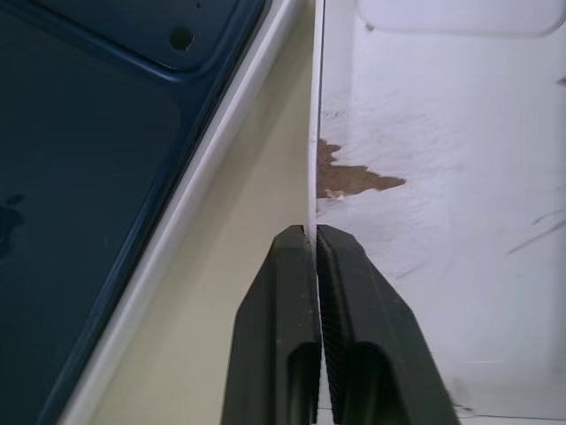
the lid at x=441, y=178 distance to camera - 4.7 inches
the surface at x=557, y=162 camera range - 4.9 inches
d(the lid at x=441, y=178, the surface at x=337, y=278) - 2.8 inches
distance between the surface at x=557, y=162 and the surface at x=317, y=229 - 3.8 inches
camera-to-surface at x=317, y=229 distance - 3.6 inches
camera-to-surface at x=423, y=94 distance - 4.8 inches
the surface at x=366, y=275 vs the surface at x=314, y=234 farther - the surface at x=314, y=234
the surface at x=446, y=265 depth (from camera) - 4.7 inches
